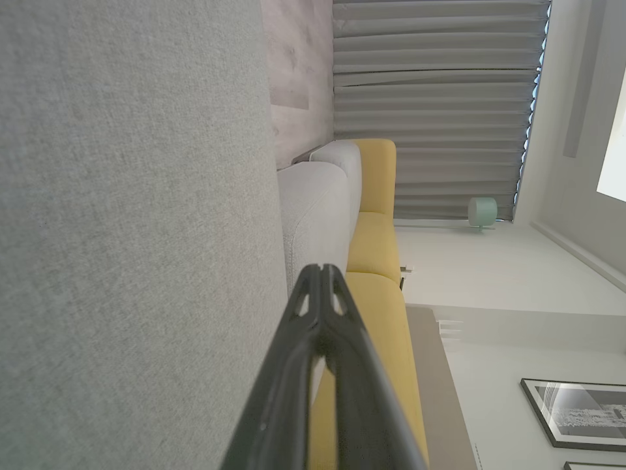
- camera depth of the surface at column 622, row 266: 2.18 meters.
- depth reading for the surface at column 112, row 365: 0.13 meters.
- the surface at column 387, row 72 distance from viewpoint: 3.25 meters.
